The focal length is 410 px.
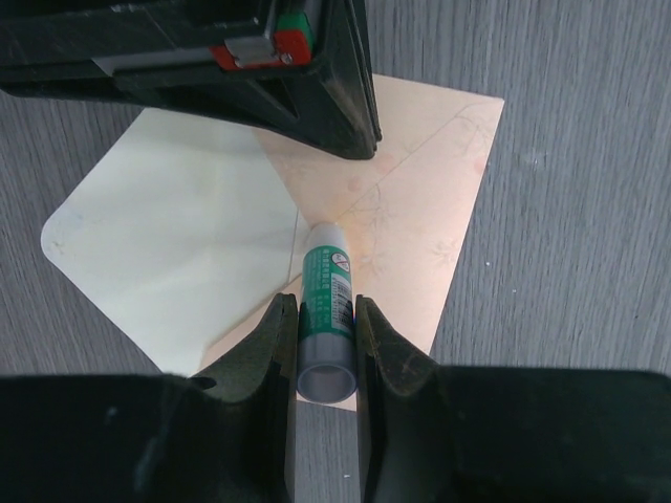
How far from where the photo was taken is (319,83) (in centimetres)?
10.1

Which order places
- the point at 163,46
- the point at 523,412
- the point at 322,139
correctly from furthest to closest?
the point at 322,139, the point at 163,46, the point at 523,412

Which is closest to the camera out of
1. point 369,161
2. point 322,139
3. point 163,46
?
point 163,46

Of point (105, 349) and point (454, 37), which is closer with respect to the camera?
point (454, 37)

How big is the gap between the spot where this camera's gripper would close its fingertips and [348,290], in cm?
0.9

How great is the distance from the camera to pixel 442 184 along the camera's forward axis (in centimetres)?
17.3

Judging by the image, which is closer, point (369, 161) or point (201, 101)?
point (201, 101)

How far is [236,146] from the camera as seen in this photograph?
0.175m

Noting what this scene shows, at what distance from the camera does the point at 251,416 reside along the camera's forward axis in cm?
6.1

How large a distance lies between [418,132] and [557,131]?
2.17 inches

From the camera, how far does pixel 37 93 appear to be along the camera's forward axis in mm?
116

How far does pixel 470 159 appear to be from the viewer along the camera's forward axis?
0.554ft

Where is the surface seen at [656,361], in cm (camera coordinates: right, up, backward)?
(15.2, -5.1, -19.4)

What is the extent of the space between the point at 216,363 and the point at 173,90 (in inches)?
3.28

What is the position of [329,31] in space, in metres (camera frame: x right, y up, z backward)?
(-0.001, 0.047, -0.086)

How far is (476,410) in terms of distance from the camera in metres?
0.037

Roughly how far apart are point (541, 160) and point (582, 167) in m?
0.017

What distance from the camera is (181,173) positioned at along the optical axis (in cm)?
18.0

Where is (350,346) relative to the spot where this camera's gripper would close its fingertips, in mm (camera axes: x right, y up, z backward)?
(8, -11, 21)

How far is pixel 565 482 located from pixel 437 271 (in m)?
0.160

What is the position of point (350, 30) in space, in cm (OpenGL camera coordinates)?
(0.4, 5.8, -10.6)

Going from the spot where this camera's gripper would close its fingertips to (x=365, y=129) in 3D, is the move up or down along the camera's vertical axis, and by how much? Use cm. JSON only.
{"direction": "up", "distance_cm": 6.1}

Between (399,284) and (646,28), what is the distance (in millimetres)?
134

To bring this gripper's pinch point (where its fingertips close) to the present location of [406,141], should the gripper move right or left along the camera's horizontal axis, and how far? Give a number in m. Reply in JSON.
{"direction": "right", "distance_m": 0.032}

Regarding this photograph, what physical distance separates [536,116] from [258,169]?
11.5 cm

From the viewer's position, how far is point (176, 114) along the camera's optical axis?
0.566 ft

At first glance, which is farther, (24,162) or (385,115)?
(24,162)
